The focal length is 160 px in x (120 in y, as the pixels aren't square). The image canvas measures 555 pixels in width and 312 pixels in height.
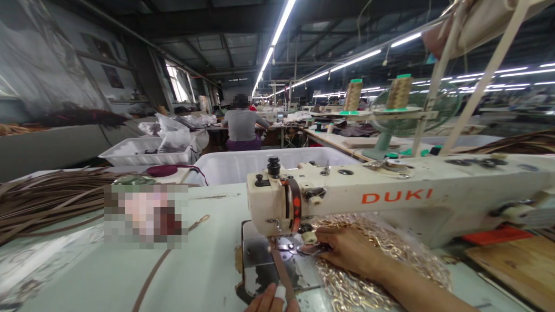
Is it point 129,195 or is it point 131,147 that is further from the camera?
point 131,147

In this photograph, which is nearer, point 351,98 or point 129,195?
point 129,195

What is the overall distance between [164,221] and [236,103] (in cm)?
192.6

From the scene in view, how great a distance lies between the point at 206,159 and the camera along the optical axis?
1.078m

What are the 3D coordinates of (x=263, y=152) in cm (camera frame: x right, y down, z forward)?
(-10.5, -3.7, 121.4)

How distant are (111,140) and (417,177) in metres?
3.981

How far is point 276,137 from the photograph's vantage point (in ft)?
8.629

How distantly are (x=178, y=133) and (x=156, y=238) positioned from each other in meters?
1.507

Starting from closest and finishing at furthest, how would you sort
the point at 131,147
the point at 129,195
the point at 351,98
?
the point at 129,195, the point at 351,98, the point at 131,147

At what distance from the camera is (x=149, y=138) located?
1.629 m

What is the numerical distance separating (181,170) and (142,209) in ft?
1.917

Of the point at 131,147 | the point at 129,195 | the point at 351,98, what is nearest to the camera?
the point at 129,195

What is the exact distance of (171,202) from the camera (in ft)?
1.056

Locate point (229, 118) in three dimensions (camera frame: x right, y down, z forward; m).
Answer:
(-0.522, -0.539, 1.747)

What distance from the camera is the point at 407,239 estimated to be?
1.044 ft

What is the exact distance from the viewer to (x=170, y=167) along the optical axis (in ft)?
2.723

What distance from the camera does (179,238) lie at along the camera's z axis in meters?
0.330

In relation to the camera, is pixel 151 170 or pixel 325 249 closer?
pixel 325 249

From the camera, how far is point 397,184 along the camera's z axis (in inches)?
9.22

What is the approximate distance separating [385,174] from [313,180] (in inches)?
4.29

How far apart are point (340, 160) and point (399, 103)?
645 mm

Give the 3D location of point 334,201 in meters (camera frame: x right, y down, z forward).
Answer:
(0.078, 0.084, 0.227)

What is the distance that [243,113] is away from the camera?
65.75 inches
